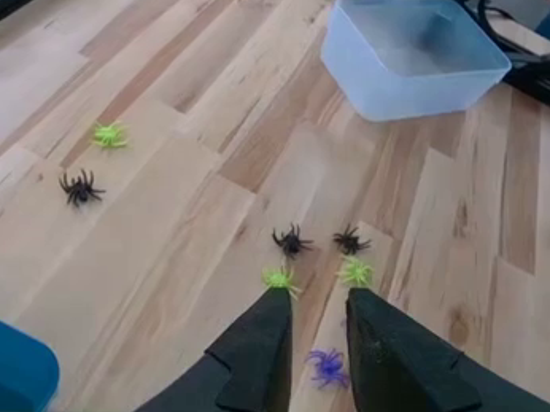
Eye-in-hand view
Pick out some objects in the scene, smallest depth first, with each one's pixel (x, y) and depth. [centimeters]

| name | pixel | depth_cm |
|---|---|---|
| purple toy spider | [329, 366] | 36.6 |
| black toy spider | [80, 190] | 38.4 |
| black toy spider | [290, 242] | 41.7 |
| green toy spider | [355, 272] | 42.0 |
| green toy spider | [113, 136] | 42.3 |
| black toy spider | [348, 240] | 43.8 |

